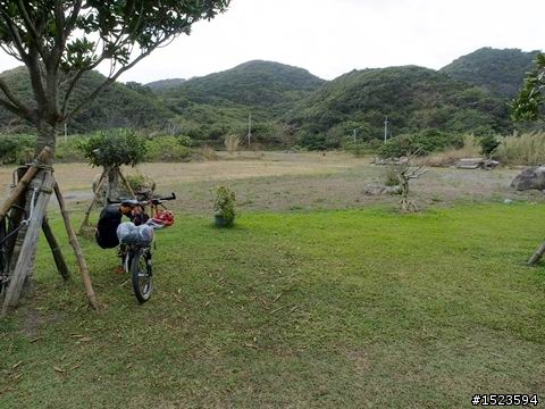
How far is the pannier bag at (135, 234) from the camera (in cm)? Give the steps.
Opposite edges: (116, 232), (154, 233)
Actual size ≈ 35.8 cm
Apparent size = √((154 - 116)² + (233 - 232)²) = 38 px
Focal length ≈ 420 px
Distance from the camera = focal length · actual size / apparent size = 420 · 35.8 / 38 = 395.7 cm
